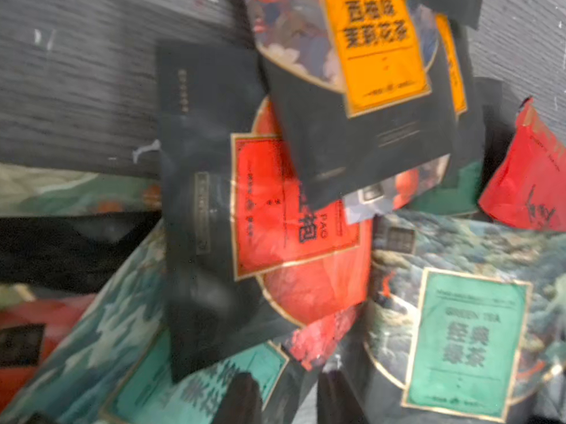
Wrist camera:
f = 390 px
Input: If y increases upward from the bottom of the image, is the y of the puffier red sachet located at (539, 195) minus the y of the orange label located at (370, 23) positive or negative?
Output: negative
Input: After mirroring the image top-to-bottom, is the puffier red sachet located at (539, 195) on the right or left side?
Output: right
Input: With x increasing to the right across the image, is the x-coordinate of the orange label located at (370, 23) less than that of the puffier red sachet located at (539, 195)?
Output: yes
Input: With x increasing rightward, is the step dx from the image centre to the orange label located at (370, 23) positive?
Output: yes
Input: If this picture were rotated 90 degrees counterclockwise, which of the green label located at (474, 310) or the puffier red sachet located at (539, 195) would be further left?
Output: the puffier red sachet
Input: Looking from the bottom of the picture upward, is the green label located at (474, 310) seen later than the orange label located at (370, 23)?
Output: no
